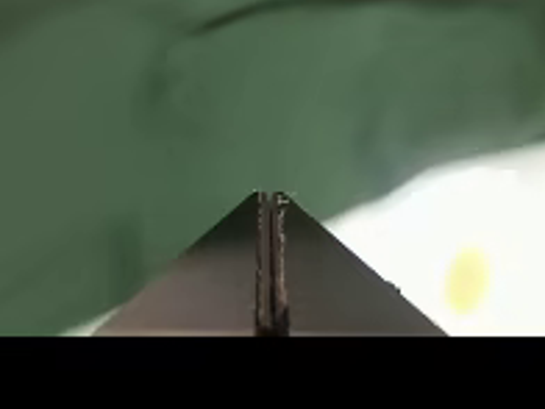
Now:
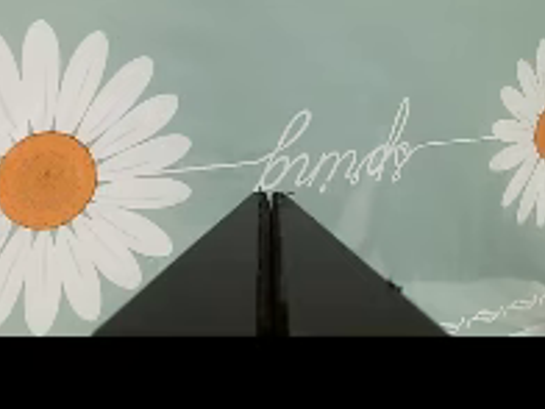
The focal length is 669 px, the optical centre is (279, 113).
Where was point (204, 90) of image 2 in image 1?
out of view
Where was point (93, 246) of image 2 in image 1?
out of view
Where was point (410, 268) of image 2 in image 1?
out of view
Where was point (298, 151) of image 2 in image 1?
out of view
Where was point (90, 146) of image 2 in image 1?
out of view
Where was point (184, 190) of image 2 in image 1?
out of view
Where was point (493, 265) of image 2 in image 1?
out of view
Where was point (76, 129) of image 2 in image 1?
out of view
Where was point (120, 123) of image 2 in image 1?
out of view
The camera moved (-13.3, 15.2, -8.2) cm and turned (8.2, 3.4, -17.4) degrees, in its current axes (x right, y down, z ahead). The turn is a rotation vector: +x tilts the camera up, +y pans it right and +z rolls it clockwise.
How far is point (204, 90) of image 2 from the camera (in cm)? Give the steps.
Same point in image 1: out of view, so can't triangulate
Depth ≈ 28.5 cm
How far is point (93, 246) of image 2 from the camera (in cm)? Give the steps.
Same point in image 1: out of view, so can't triangulate
Depth ≈ 26.7 cm
